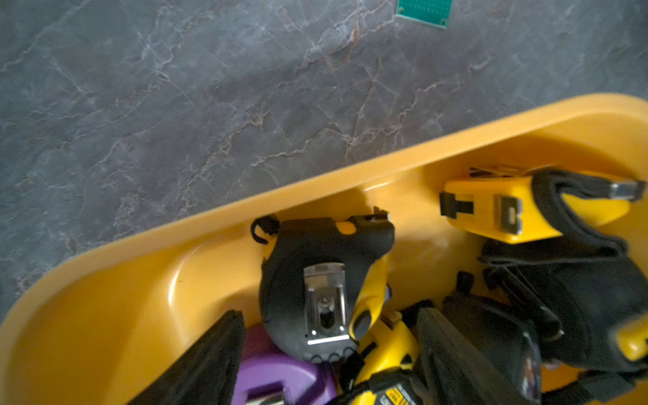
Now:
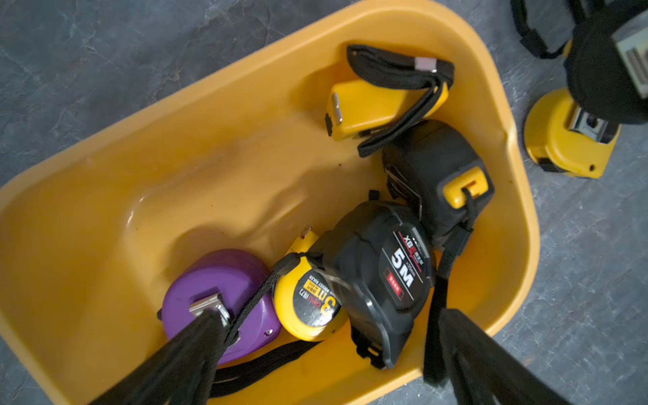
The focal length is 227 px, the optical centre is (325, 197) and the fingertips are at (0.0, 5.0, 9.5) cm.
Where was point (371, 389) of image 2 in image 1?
out of view
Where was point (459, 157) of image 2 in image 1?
[636, 293]
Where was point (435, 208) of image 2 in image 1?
[594, 347]
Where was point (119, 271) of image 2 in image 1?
[157, 328]
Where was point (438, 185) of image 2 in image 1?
[612, 327]
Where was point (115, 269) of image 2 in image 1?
[152, 325]
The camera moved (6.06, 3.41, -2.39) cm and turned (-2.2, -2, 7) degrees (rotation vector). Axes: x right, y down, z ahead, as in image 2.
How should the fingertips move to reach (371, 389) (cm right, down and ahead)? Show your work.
In image 1: out of view, so can't triangulate
Depth by eye ≈ 12.2 cm
Right of the camera ≈ 2.5 cm
Down from the camera ≈ 9.7 cm
From the fingertips = (right, down, depth) - fingertips = (2.5, 9.7, 12.2) - (0.0, 5.0, 9.5) = (2.5, 4.7, 2.7) cm
Between the fingers? no
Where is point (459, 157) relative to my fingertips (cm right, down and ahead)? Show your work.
In image 1: (636, 293)
Lens distortion: small
Without the rotation = (636, 293) rotated by (2.2, 2, -7) degrees = (665, 247)
Disparity in x = 665 - 459 = 206 px
Pixels from centre = 665 - 325 = 340 px
Depth = (focal length * move right - pixels from centre * move ahead) / disparity = (227 * 6.06 - 340 * (-2.39)) / 206 = (1375.62 - (-812.6)) / 206 = 2188.22 / 206 = 10.6 cm
Right of the camera = (x - centre x) * depth / focal length = (459 - 325) * 10.6 / 227 = 6.3 cm
Down from the camera = (y - centre y) * depth / focal length = (157 - 197) * 10.6 / 227 = -1.9 cm
From the fingertips = (right, down, depth) - fingertips = (6.3, -1.9, 10.6) - (0.0, 5.0, 9.5) = (6.3, -6.9, 1.1) cm
Between the fingers? no
